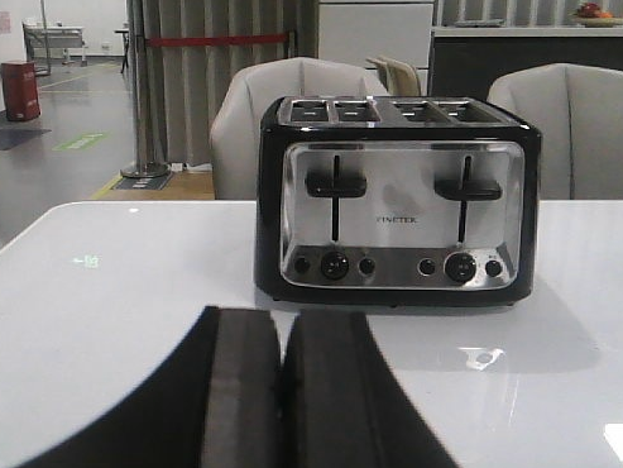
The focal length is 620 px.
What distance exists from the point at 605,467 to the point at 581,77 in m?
1.210

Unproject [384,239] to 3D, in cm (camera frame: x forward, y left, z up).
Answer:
(58.1, -6.8, -0.5)

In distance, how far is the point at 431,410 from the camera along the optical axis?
453mm

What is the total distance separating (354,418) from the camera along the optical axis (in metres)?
0.084

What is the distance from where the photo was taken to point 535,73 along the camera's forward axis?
4.617 ft

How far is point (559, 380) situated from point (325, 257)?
0.715ft

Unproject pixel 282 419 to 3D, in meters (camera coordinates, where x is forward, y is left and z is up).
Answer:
(0.087, 0.004, -0.026)

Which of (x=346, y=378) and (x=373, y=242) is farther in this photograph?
(x=373, y=242)

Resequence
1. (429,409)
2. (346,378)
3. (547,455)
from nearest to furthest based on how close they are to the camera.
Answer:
(346,378)
(547,455)
(429,409)

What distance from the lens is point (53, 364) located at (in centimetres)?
49.6

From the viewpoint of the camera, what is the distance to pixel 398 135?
1.808 ft

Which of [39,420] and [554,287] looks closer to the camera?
[39,420]

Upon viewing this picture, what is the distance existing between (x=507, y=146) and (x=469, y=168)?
0.122 ft

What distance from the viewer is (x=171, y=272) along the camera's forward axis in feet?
2.221

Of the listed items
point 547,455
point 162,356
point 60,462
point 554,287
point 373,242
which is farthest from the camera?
point 554,287

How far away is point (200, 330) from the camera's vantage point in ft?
0.345

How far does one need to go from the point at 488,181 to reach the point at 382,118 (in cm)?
13.6

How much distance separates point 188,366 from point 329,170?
0.475 meters

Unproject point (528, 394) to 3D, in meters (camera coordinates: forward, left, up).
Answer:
(0.477, -0.161, -0.119)

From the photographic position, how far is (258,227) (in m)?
0.587

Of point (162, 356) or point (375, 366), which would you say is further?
point (162, 356)

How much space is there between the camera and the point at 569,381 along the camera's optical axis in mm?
495
